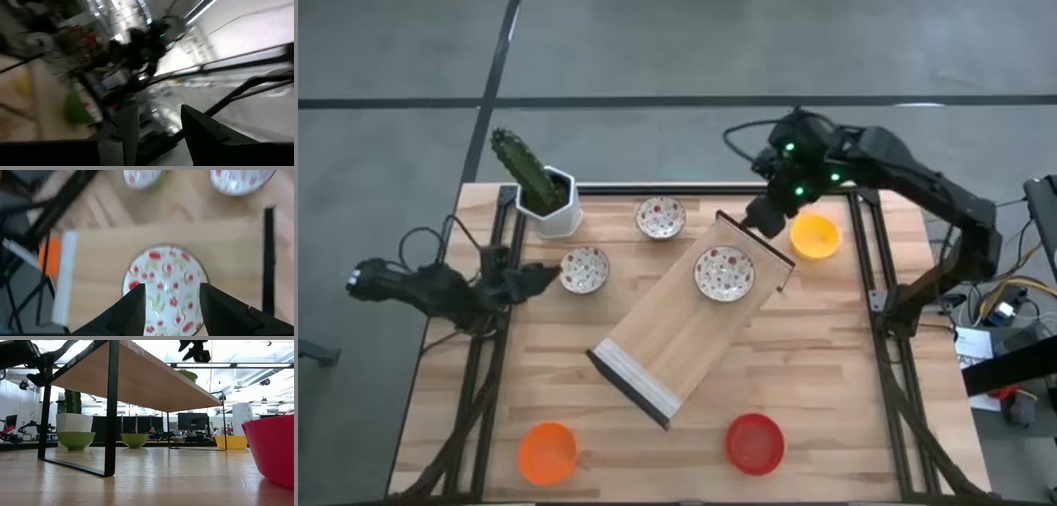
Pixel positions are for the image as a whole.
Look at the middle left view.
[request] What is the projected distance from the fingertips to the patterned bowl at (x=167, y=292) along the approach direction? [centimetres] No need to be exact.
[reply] 12 cm or so.
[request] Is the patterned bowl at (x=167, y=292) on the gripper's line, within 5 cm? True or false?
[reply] false
